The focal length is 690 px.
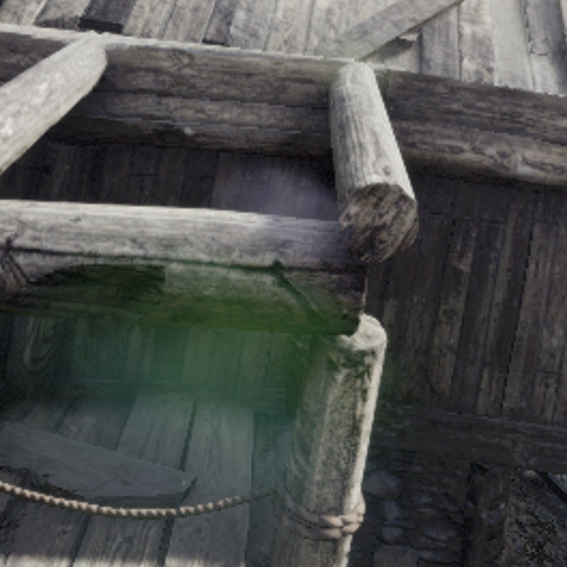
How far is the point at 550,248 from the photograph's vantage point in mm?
5972

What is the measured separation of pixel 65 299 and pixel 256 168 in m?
2.37

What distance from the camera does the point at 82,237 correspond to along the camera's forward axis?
3706 millimetres

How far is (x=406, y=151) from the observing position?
556 centimetres

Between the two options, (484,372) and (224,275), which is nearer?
(224,275)

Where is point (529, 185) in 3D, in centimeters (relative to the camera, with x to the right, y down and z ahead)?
(212, -85, 576)

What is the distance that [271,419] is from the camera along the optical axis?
6354 millimetres

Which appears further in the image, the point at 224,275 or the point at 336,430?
the point at 336,430

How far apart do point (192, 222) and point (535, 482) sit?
10099 millimetres

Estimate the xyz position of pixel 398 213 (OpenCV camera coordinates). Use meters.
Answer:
(0.60, -0.37, 3.53)

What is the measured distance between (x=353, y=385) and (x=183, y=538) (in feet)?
5.98

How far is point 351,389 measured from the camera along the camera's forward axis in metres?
3.88

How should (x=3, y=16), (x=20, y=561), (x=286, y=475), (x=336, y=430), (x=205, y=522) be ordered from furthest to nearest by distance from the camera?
1. (x=3, y=16)
2. (x=205, y=522)
3. (x=20, y=561)
4. (x=286, y=475)
5. (x=336, y=430)

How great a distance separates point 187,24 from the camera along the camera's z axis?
21.4 ft

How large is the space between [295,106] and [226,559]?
3.25m

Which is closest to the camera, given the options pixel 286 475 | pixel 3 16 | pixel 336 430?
pixel 336 430

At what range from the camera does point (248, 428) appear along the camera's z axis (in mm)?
6083

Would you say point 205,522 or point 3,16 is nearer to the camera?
point 205,522

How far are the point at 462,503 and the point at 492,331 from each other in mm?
1590

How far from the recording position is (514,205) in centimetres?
588

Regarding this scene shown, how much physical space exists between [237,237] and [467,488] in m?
4.03

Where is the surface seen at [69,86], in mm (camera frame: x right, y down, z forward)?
(-1522, -1410, 4801)

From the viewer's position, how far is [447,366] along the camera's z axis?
6248 millimetres
